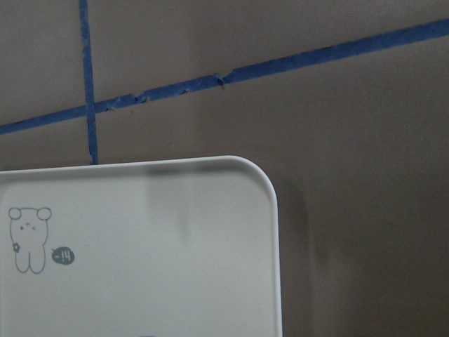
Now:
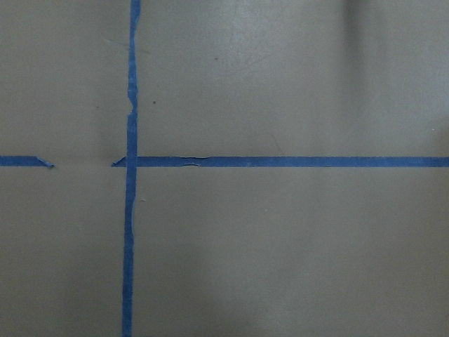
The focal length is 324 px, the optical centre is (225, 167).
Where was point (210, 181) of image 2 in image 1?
out of view
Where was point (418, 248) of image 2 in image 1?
out of view
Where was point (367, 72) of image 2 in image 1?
out of view
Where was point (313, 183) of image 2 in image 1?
out of view
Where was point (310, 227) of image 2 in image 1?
out of view
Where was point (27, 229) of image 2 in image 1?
out of view
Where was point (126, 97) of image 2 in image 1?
out of view
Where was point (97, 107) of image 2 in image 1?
out of view
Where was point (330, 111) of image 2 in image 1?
out of view
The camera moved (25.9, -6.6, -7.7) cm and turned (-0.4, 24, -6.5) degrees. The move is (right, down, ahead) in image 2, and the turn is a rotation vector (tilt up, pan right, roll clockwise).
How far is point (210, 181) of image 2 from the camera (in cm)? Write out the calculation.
In image 1: out of view, so can't triangulate
Depth ≈ 31.5 cm
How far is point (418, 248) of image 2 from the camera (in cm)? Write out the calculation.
In image 1: out of view, so can't triangulate
Depth ≈ 31.8 cm
